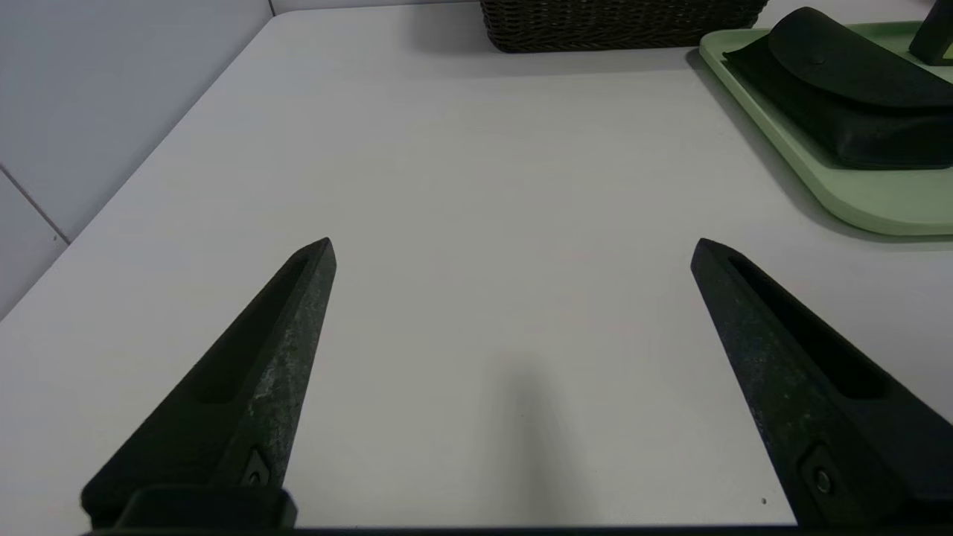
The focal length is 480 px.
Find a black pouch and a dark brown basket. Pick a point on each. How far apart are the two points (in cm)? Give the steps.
Black pouch: pixel (868, 103), depth ≈ 27.9 cm
Dark brown basket: pixel (531, 24), depth ≈ 41.0 cm
Difference in the image plane ≈ 21.3 cm
Depth difference = 41.0 − 27.9 = 13.1 cm
Distance = √(difference in the image plane² + depth difference²) = √(21.3² + 13.1²) = 25.0 cm
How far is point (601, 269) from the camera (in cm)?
24.4
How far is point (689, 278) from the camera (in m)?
0.24
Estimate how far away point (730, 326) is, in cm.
10.4
